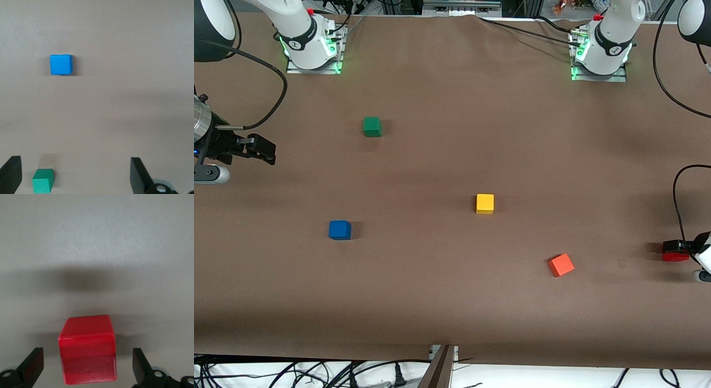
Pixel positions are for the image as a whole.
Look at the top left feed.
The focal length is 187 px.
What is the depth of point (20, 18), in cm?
49.1
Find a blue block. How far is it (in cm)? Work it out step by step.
Position in the image: (61, 64)
Endpoints: (50, 64), (73, 64)
Size in the image = 73 − 50 = 23 px
Actual size ≈ 5.6 cm
Distance from the camera = focal length × actual size ÷ size in the image = 187 × 5.6 ÷ 23 = 45.5 cm
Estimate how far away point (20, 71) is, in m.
0.520
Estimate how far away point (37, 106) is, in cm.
54.0
